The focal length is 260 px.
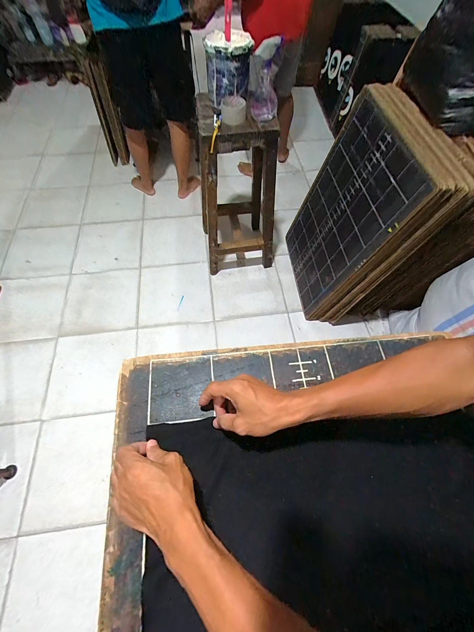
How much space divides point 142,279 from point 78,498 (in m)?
1.08

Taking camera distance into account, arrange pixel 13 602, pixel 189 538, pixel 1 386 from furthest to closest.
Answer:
1. pixel 1 386
2. pixel 13 602
3. pixel 189 538

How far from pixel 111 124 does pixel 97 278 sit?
3.720ft

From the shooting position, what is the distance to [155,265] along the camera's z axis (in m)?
1.57

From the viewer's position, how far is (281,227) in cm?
171.1

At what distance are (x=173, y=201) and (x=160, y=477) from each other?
190.1 cm

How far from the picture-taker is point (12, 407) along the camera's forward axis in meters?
1.17

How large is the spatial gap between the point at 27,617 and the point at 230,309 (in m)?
1.36

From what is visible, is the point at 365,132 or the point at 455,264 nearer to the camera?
the point at 365,132

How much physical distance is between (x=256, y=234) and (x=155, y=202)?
0.79 m

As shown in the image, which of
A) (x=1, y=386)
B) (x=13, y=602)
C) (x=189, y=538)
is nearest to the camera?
(x=189, y=538)

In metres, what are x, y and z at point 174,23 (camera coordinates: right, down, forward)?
(-0.290, -1.359, 1.187)

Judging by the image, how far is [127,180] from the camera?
79.89 inches

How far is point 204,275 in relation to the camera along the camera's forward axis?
5.066 ft

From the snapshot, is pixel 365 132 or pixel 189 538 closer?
pixel 189 538

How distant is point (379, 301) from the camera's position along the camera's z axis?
1246 millimetres

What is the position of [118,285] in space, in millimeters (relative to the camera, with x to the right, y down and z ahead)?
(-670, -174, 1449)

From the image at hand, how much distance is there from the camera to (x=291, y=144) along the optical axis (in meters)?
2.10

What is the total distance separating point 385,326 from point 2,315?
2.08 m

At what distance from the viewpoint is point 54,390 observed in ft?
3.95

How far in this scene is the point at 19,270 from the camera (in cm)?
152.4

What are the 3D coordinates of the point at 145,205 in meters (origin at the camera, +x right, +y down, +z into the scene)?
(-0.656, -0.799, 1.843)

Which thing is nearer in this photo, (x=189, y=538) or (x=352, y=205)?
(x=189, y=538)
